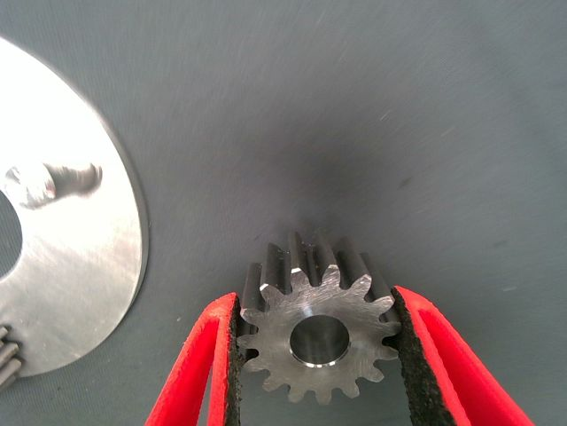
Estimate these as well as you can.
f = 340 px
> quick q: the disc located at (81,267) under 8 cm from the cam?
No.
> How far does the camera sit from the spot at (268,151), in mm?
119 mm.
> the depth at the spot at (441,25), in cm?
10.8 cm.
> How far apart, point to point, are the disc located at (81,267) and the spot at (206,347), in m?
0.078 m.
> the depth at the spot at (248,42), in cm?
10.9 cm.
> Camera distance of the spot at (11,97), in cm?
10.7 cm.
